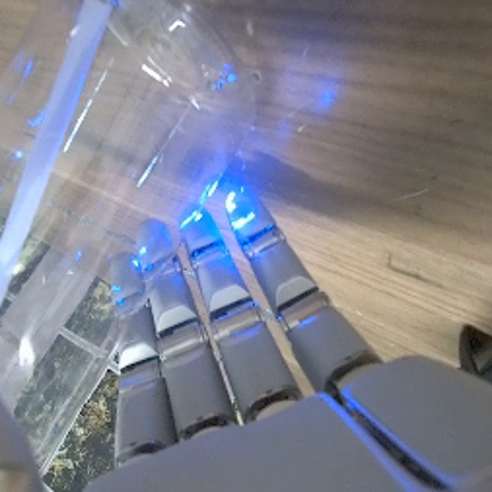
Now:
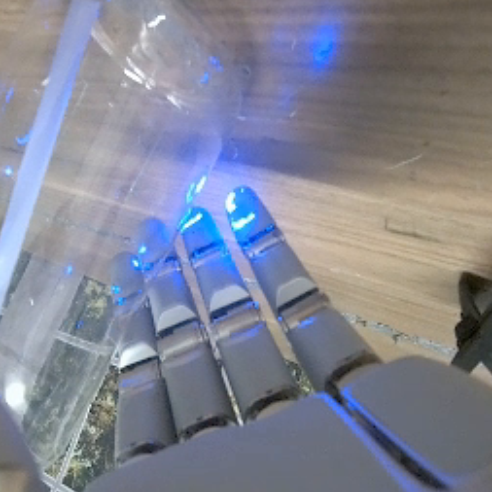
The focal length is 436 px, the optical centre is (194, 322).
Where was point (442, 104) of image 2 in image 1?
[453, 134]
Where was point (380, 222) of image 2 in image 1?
[384, 258]
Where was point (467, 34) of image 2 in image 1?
[484, 59]
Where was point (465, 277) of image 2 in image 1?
[467, 330]
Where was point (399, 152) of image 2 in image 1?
[407, 183]
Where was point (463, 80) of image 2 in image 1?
[477, 111]
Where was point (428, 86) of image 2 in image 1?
[440, 113]
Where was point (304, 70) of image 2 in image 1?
[315, 82]
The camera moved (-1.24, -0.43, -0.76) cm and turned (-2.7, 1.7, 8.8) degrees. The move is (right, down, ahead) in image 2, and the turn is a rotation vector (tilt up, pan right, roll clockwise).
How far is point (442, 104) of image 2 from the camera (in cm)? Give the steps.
Same point in image 1: (453, 134)
Lens distortion: small, but non-square pixels can throw off triangulation
Estimated depth ≈ 12.1 cm
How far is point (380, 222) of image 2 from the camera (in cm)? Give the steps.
Same point in image 1: (384, 258)
Lens distortion: small, but non-square pixels can throw off triangulation
Estimated depth ≈ 18.6 cm
